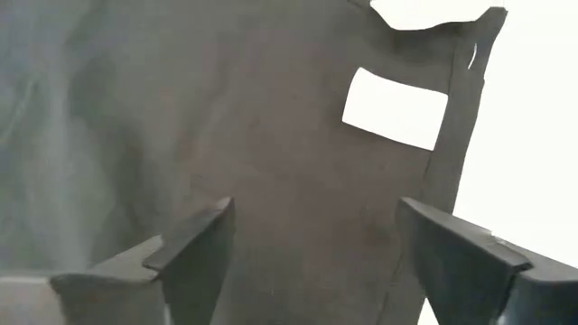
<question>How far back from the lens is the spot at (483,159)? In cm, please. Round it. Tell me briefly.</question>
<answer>Roughly 13cm from the viewpoint.</answer>
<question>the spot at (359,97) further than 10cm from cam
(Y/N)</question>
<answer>Y</answer>
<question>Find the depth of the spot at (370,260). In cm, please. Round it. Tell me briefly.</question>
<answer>The camera is 13cm from the spot at (370,260).</answer>
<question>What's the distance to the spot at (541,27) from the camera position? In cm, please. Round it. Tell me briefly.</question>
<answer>I'd estimate 14cm.</answer>
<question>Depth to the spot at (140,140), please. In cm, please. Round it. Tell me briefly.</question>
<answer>Somewhere near 15cm.</answer>
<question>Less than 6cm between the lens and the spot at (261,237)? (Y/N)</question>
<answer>N</answer>
